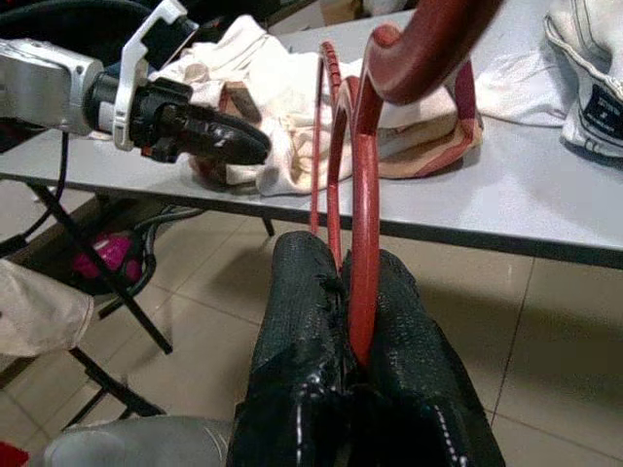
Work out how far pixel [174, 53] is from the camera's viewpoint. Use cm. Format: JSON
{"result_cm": 29.4}
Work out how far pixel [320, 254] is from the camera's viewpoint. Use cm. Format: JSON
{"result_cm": 8.1}
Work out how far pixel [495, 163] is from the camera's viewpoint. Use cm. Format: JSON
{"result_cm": 30.1}
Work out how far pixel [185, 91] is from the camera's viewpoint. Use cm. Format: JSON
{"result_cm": 30.8}
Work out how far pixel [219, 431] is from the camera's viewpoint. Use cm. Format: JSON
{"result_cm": 38.4}
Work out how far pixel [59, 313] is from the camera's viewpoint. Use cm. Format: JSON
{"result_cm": 83.4}
